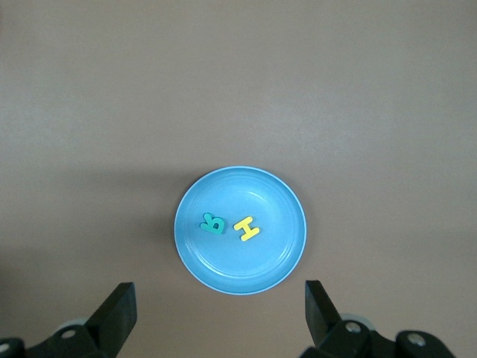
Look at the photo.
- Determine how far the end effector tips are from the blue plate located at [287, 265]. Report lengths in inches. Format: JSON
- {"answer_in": 12}
